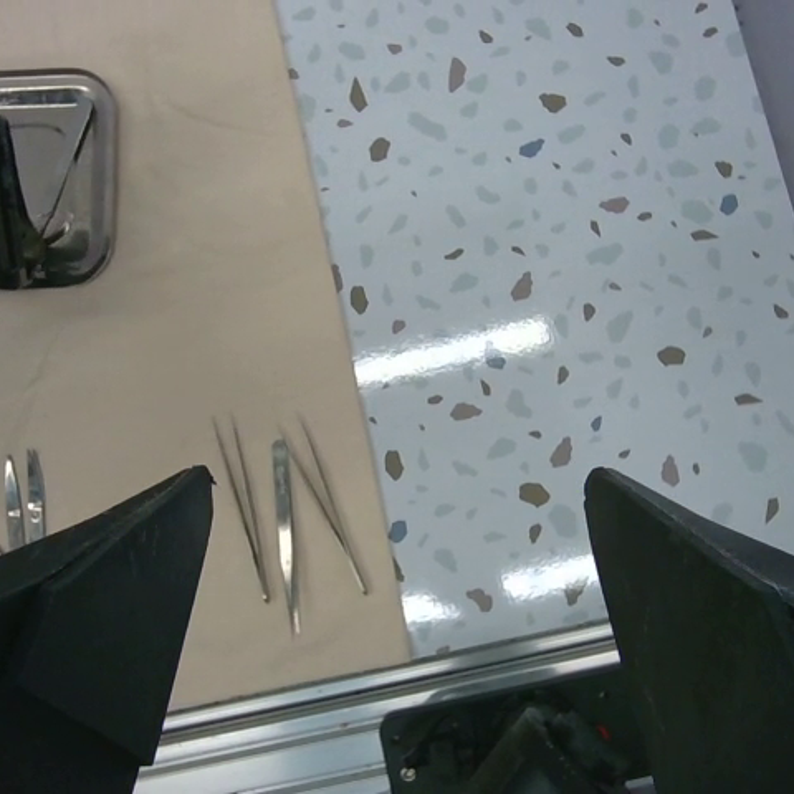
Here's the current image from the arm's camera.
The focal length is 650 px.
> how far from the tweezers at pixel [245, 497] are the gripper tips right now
12.6 inches
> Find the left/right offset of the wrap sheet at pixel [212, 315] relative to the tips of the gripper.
left by 5.3 inches
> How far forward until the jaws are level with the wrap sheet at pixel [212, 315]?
10.3 inches
